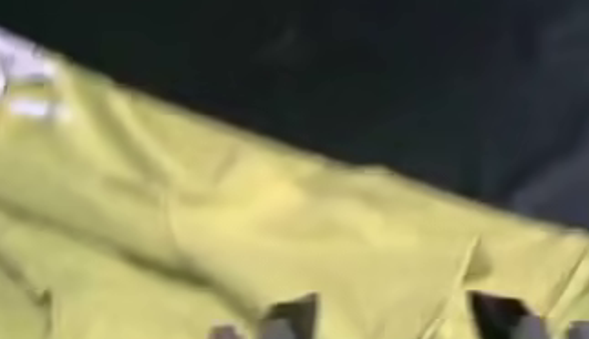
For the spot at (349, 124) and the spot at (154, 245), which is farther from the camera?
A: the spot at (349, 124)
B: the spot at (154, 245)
A: the spot at (349, 124)

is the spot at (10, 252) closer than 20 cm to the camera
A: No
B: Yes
A: No

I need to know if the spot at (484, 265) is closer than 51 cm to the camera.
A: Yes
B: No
A: Yes

